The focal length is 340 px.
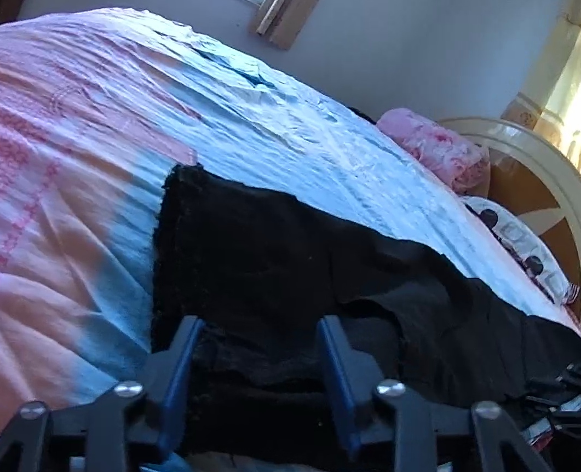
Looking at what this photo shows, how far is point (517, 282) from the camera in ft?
2.335

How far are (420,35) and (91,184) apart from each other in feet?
9.386

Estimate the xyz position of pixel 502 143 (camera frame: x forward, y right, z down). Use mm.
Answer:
(1529, 1184, -508)

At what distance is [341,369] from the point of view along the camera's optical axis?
0.086 metres

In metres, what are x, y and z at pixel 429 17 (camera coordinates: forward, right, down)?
(2.126, 1.174, -1.763)

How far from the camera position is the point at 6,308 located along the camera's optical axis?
9.5cm

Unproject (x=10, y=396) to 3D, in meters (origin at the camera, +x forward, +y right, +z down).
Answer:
(0.076, -0.096, 0.057)

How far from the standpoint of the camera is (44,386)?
0.088 metres

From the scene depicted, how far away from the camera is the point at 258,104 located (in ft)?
1.867

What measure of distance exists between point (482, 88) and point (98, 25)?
2124 millimetres

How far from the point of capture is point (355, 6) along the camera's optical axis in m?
1.986

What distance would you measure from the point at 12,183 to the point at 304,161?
1.216ft

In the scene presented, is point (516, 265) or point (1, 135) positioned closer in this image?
point (1, 135)

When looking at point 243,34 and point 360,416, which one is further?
point 243,34

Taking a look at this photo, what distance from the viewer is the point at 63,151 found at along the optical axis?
0.169 metres

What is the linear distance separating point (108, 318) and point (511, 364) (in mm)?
431

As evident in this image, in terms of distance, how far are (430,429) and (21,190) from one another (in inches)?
7.86

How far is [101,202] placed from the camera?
0.547 feet

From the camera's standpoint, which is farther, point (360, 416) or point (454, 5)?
point (454, 5)

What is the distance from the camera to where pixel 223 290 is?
147 millimetres

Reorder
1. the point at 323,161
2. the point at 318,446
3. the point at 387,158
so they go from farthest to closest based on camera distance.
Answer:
the point at 387,158 > the point at 323,161 > the point at 318,446

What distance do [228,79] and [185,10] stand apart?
1735mm

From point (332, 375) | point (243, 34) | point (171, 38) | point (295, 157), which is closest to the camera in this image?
point (332, 375)
